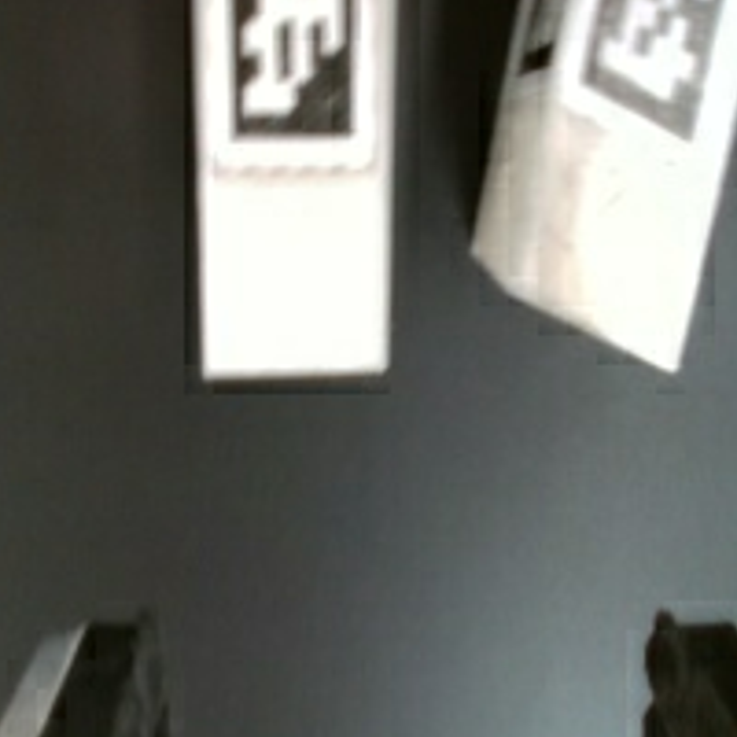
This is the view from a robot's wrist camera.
(1) Estimate the camera's range to the spot at (x=536, y=49).
[A] 10.2 cm
[B] 7.1 cm
Solution: [A] 10.2 cm
(2) Estimate the camera's range to the spot at (x=79, y=292).
[A] 12.2 cm
[B] 8.1 cm
[C] 5.3 cm
[D] 3.5 cm
Solution: [A] 12.2 cm
(3) Estimate the camera's range to the spot at (x=315, y=565).
[A] 6.1 cm
[B] 13.3 cm
[C] 28.8 cm
[D] 2.8 cm
Solution: [B] 13.3 cm
(4) Estimate the camera's range to the spot at (x=709, y=355).
[A] 3.3 cm
[B] 6.5 cm
[C] 26.0 cm
[D] 13.0 cm
Solution: [D] 13.0 cm
(5) Estimate the camera's range to the spot at (x=248, y=510).
[A] 13.0 cm
[B] 9.3 cm
[C] 25.6 cm
[D] 18.2 cm
Solution: [A] 13.0 cm
(6) Estimate the camera's range to the spot at (x=421, y=119).
[A] 35.5 cm
[B] 20.7 cm
[C] 12.1 cm
Solution: [C] 12.1 cm
